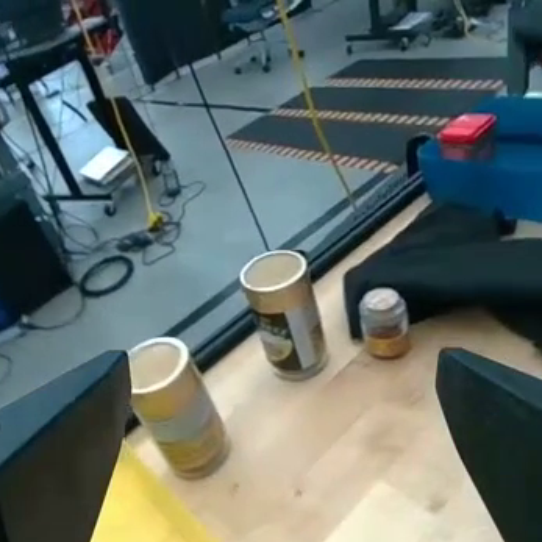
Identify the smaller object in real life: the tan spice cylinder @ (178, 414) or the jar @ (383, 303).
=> The jar.
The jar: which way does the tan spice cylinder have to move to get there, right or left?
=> Right.
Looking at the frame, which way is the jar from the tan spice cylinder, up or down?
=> Up.
